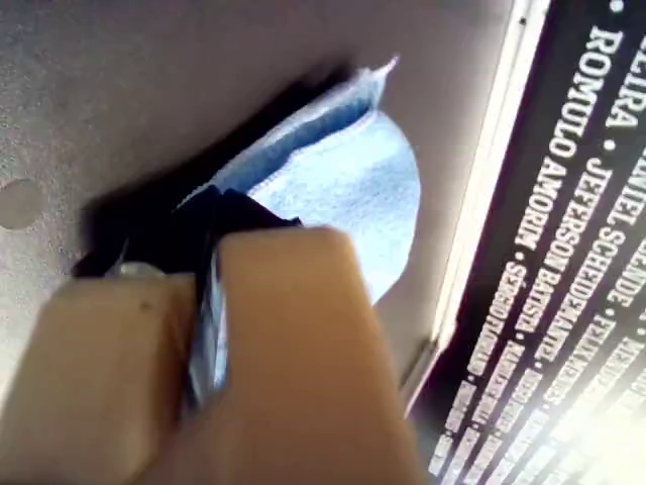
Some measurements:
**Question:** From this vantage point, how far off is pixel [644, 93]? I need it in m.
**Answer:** 0.495 metres

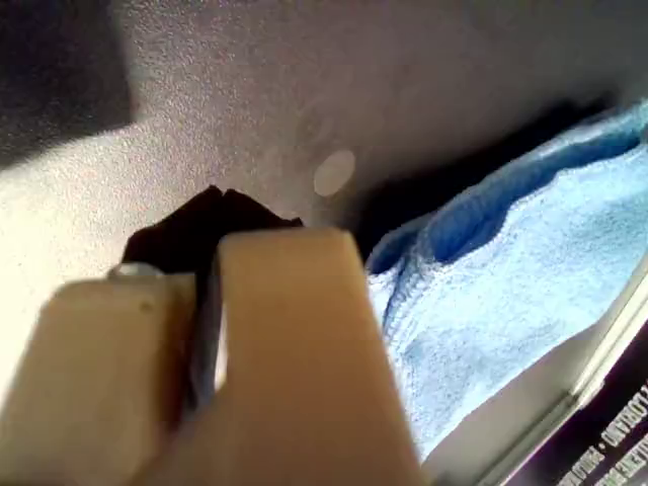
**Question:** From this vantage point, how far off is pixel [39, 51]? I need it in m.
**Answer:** 0.073 metres

